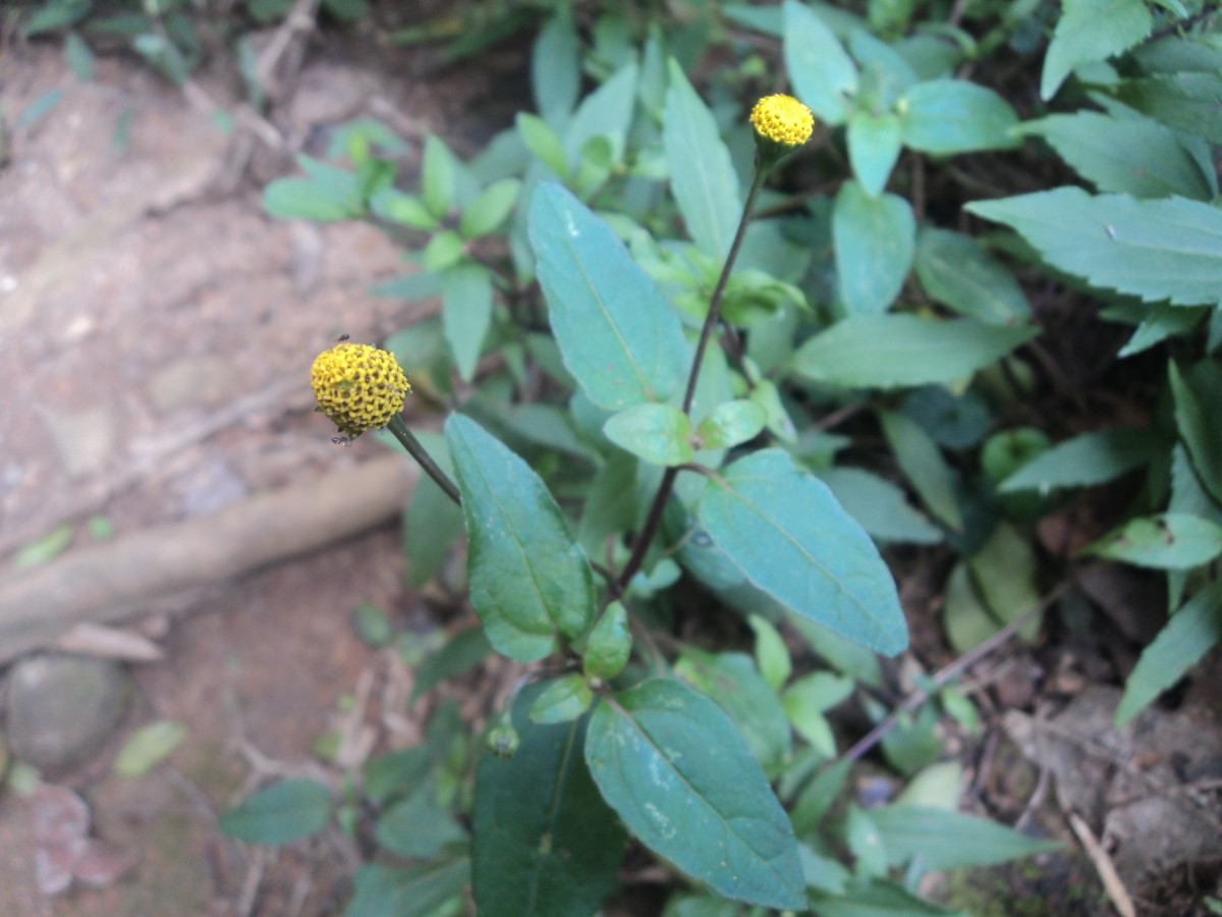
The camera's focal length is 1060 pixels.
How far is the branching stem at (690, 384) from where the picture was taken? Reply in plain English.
11.9cm or so.
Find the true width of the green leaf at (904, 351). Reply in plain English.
Probably around 1.0cm.
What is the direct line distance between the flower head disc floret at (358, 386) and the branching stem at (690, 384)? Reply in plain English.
Somewhere around 4.0cm.
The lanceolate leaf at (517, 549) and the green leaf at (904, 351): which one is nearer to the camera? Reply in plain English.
The lanceolate leaf is nearer.
